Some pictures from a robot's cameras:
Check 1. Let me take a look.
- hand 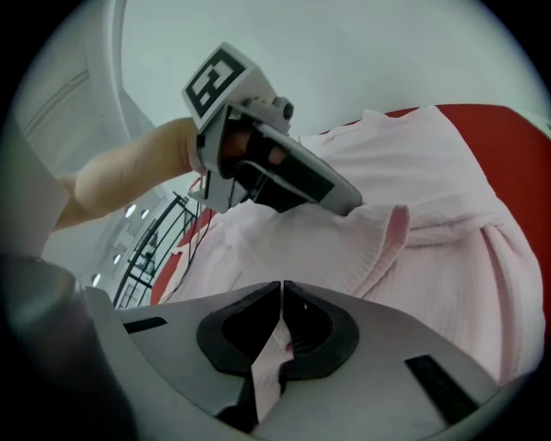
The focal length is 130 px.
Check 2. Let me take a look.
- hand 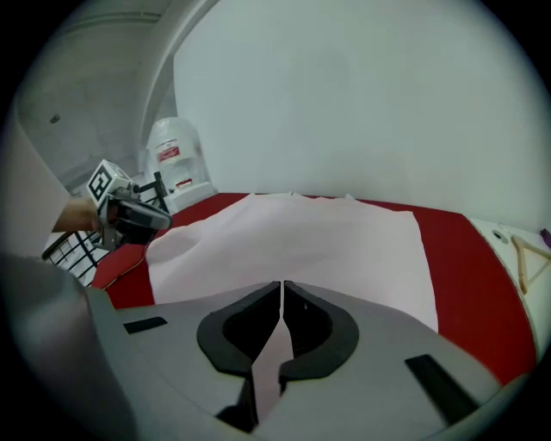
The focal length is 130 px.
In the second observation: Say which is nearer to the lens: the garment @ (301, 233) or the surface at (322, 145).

garment @ (301, 233)

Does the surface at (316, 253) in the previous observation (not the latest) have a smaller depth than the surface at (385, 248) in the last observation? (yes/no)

yes

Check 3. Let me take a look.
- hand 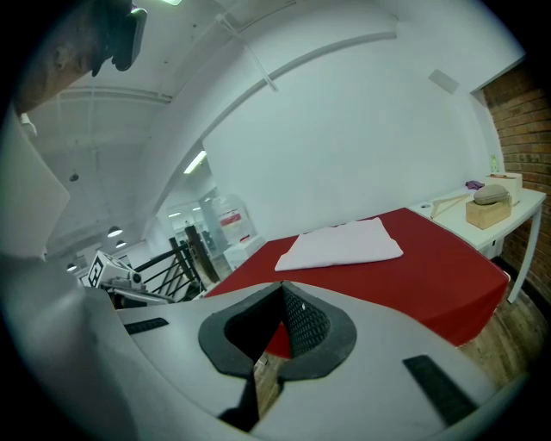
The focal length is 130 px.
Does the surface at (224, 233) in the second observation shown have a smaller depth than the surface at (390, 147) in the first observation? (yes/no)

no

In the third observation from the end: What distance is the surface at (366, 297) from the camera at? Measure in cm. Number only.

6.6

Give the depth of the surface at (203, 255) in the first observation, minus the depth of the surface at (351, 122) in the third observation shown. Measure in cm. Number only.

-45.4

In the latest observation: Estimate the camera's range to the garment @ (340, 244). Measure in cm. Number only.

62.7

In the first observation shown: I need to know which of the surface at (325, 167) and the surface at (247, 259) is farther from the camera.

surface at (247, 259)

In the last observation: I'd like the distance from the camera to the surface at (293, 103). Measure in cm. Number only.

80.6

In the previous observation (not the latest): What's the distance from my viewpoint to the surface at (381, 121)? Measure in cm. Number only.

25.6

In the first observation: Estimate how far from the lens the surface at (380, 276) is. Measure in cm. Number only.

6.8

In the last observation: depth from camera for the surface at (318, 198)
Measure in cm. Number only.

94.5

